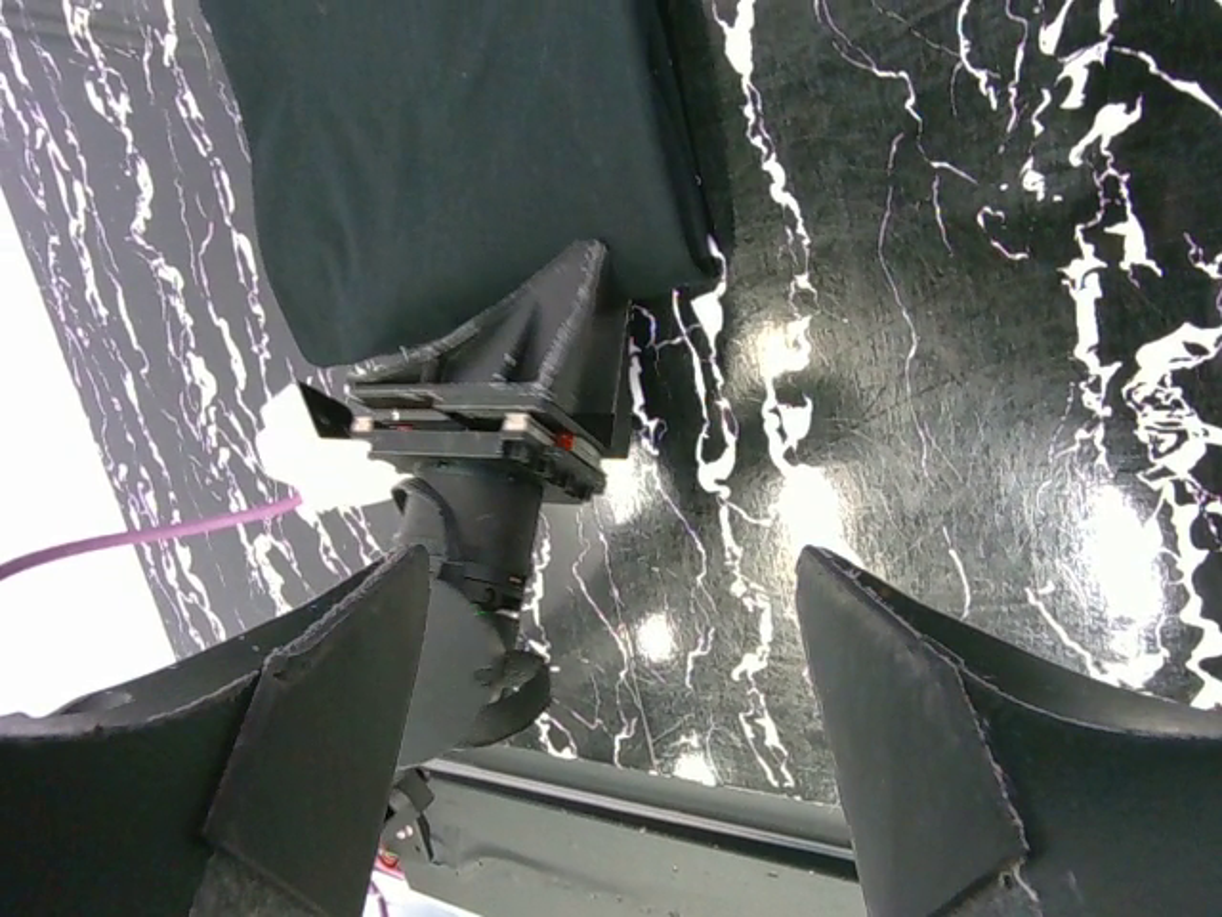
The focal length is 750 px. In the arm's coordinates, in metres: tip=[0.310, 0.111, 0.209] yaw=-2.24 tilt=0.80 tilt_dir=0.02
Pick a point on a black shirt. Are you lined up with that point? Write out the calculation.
Black shirt: at (459, 155)
Going straight down, the gripper lands at: (879, 398)
Error right in the image ~ -0.192 m
Error up in the image ~ 0.103 m
Image right, in the arm's axes = (cos(yaw), sin(yaw)) = (cos(-2.24), sin(-2.24)) = (-0.620, -0.784)
Image up, in the arm's axes = (-sin(yaw), cos(yaw)) = (0.784, -0.620)
Move = error right * image right + error up * image up = -0.192 * (-0.620, -0.784) + 0.103 * (0.784, -0.620) = (0.200, 0.087) m
Target = tip + move = (0.310, 0.111) + (0.200, 0.087) = (0.510, 0.198) m
Length of the move = sqrt(0.200**2 + 0.087**2) = 0.218 m
Lined up (within 0.02 m)? 0.218 >= 0.02, so no
